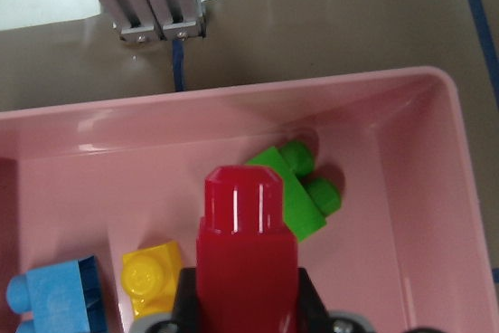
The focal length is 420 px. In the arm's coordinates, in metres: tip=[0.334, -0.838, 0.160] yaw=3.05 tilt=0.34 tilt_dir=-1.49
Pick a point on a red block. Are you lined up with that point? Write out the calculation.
Red block: at (247, 271)
Where the gripper would land: (242, 293)
Error right in the picture ≈ 0.002 m
Error up in the picture ≈ 0.010 m
Picture right, in the arm's axes = (cos(yaw), sin(yaw)) = (cos(3.05), sin(3.05)) = (-0.996, 0.091)
Picture up, in the arm's axes = (-sin(yaw), cos(yaw)) = (-0.091, -0.996)
Move = error right × picture right + error up × picture up = 0.002 × (-0.996, 0.091) + 0.010 × (-0.091, -0.996) = (-0.003, -0.010) m
New position = tip + move = (0.334, -0.838) + (-0.003, -0.010) = (0.331, -0.848) m
Length of the move = √((-0.003)² + (-0.010)²) = 0.010 m
Lined up (within 0.02 m)? 0.010 < 0.02, so yes
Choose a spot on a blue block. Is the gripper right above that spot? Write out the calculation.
Blue block: at (61, 293)
Where the gripper would land: (242, 293)
Error right in the picture ≈ -0.121 m
Error up in the picture ≈ -0.012 m
Picture right, in the arm's axes = (cos(yaw), sin(yaw)) = (cos(3.05), sin(3.05)) = (-0.996, 0.091)
Picture up, in the arm's axes = (-sin(yaw), cos(yaw)) = (-0.091, -0.996)
Move = error right × picture right + error up × picture up = -0.121 × (-0.996, 0.091) + (-0.012) × (-0.091, -0.996) = (0.122, 0.001) m
New position = tip + move = (0.334, -0.838) + (0.122, 0.001) = (0.456, -0.837) m
Length of the move = √(0.122² + 0.001²) = 0.122 m
Lined up (within 0.02 m)? 0.122 ≥ 0.02, so no
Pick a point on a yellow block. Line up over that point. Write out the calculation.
Yellow block: at (150, 273)
Where the gripper would land: (242, 293)
Error right in the picture ≈ -0.056 m
Error up in the picture ≈ 0.001 m
Picture right, in the arm's axes = (cos(yaw), sin(yaw)) = (cos(3.05), sin(3.05)) = (-0.996, 0.091)
Picture up, in the arm's axes = (-sin(yaw), cos(yaw)) = (-0.091, -0.996)
Move = error right × picture right + error up × picture up = -0.056 × (-0.996, 0.091) + 0.001 × (-0.091, -0.996) = (0.056, -0.006) m
New position = tip + move = (0.334, -0.838) + (0.056, -0.006) = (0.390, -0.844) m
Length of the move = √(0.056² + (-0.006)²) = 0.056 m
Lined up before moving (within 0.02 m)? 0.056 ≥ 0.02, so no
